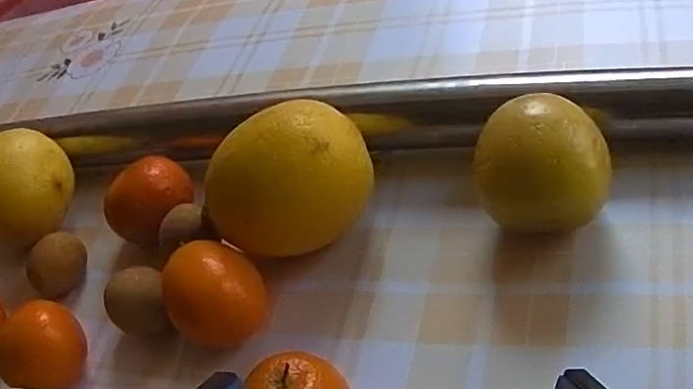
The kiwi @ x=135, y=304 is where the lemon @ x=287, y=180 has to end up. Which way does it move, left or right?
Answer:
left
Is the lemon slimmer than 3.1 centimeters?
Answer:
nope
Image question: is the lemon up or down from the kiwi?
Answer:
up
